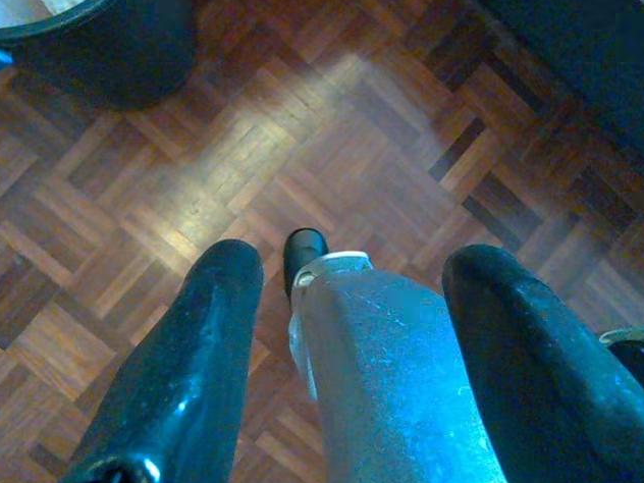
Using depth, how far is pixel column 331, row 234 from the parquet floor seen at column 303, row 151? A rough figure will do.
14 centimeters.
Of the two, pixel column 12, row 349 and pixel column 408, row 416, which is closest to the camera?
Pixel column 408, row 416.
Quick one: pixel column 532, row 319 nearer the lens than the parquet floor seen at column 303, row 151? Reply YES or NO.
YES.
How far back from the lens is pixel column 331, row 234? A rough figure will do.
64 centimeters.
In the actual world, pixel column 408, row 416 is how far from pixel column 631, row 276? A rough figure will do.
74 centimeters.
